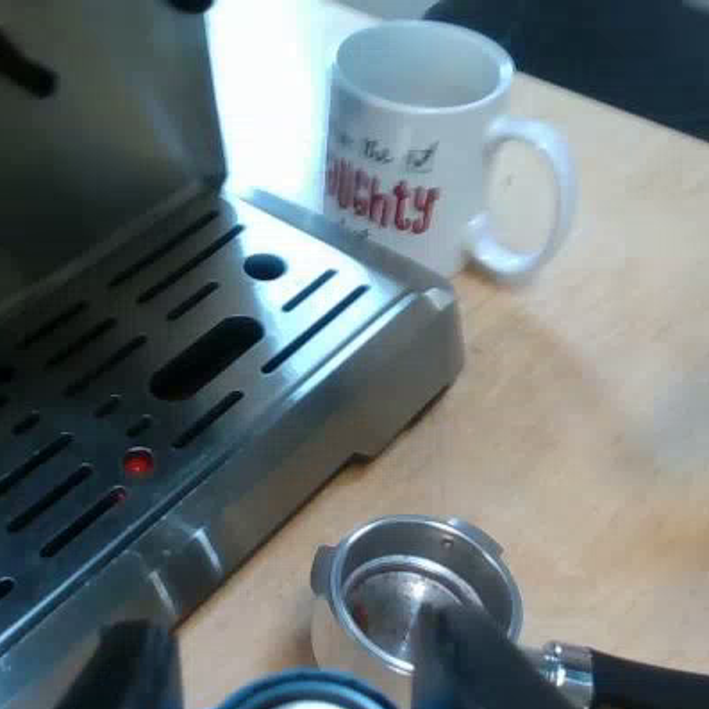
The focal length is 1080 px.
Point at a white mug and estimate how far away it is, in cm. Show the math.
Location: (418, 191)
Edge pixels: (327, 141), (568, 156)
Size in the image = sqrt((568 - 327)**2 + (156 - 141)**2) = 241 px
True size ~ 10.6 cm
Depth = focal length * true size / size in the image = 1080 * 10.6 / 241 = 47.5 cm
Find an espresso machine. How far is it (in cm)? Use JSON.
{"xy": [16, 375], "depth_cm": 39.5}
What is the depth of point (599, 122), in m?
0.636
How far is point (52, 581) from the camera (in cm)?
33.3
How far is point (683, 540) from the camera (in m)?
0.423
